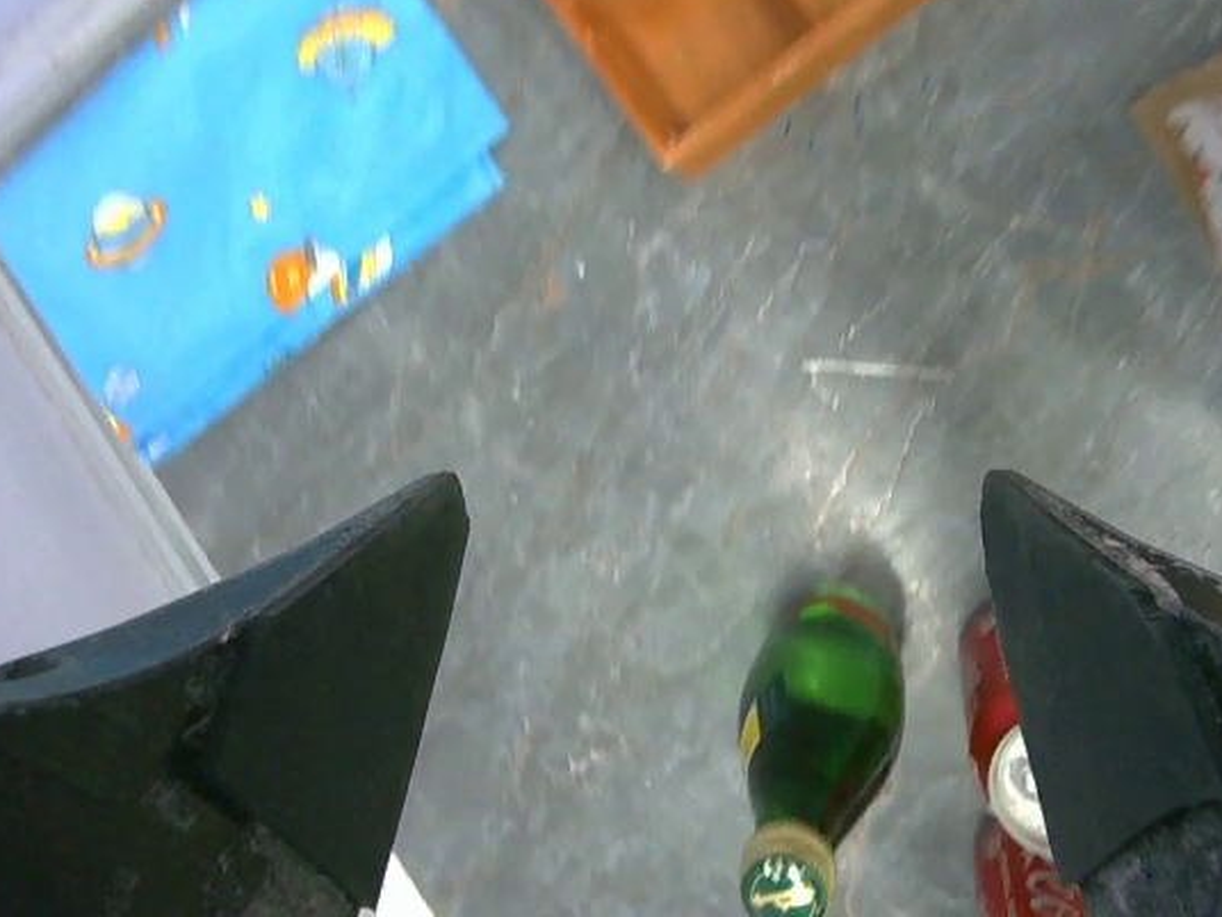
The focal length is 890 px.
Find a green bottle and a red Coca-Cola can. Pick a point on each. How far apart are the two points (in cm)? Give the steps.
Green bottle: pixel (821, 705), depth ≈ 32.6 cm
Red Coca-Cola can: pixel (1020, 883), depth ≈ 36.3 cm
Offset across the image ≈ 12.3 cm
Depth offset = 36.3 - 32.6 = 3.7 cm
Straight-line distance = sqrt(offset across the image^2 + depth offset^2) = sqrt(12.3^2 + 3.7^2) = 12.8 cm
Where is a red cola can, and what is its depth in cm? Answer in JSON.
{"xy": [995, 728], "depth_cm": 31.6}
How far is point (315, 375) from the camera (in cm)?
48.2
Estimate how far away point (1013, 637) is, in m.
0.129
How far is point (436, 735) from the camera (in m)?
0.481
